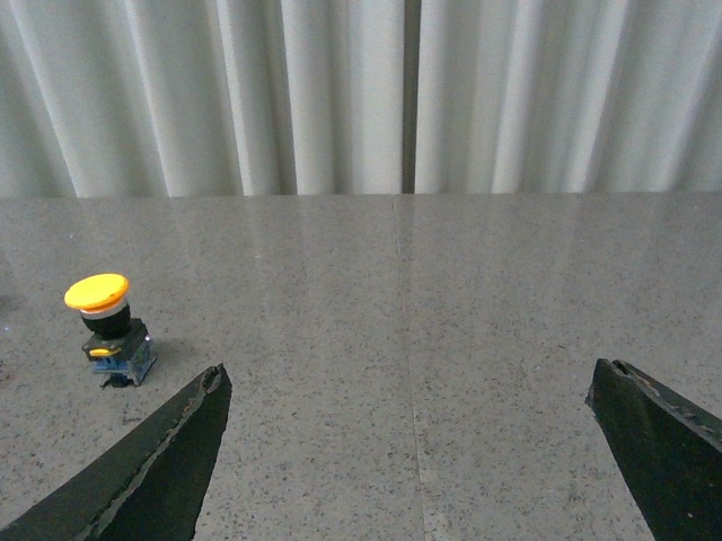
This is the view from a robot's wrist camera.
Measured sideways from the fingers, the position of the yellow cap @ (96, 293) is eighteen centimetres to the left.
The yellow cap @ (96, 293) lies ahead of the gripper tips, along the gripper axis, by seventeen centimetres.
